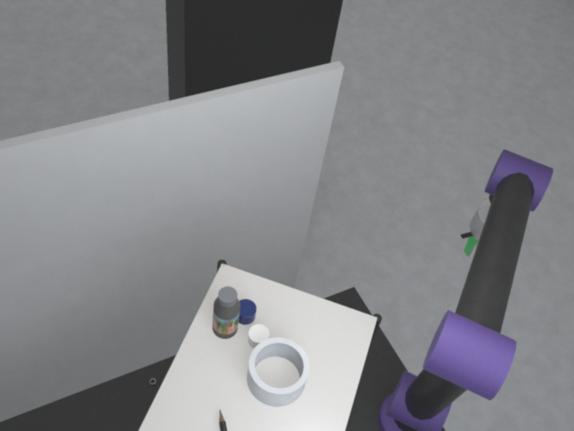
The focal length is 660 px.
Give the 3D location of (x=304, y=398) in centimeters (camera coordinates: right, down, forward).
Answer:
(2.8, 28.7, 104.0)

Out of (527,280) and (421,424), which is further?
(527,280)

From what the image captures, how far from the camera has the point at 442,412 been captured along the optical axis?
1232mm

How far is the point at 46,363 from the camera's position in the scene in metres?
1.644

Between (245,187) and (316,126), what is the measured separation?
8.27 inches

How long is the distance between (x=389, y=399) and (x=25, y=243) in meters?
0.791

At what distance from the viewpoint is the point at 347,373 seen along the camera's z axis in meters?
1.075

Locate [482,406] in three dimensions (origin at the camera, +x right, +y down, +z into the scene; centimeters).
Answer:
(69.3, 67.7, 234.1)

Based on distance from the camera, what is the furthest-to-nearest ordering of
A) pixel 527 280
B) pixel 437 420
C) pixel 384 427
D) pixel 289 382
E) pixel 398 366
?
pixel 527 280, pixel 398 366, pixel 384 427, pixel 437 420, pixel 289 382

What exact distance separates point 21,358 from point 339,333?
2.852 ft

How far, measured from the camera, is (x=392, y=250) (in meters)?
2.732

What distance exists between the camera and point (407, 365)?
2410 millimetres

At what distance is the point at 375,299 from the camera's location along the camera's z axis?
2573 mm

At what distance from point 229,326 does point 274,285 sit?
0.139m

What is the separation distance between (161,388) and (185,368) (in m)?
0.048

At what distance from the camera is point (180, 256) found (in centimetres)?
156.2

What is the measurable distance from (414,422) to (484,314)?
380 millimetres

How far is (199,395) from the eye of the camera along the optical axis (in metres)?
1.023

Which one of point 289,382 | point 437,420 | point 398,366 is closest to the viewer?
point 289,382

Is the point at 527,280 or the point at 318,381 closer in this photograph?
the point at 318,381

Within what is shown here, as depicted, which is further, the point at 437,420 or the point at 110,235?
the point at 110,235

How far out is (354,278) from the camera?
2.623 metres

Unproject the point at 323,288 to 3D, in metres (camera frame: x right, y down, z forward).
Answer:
(0.144, 0.284, 2.577)
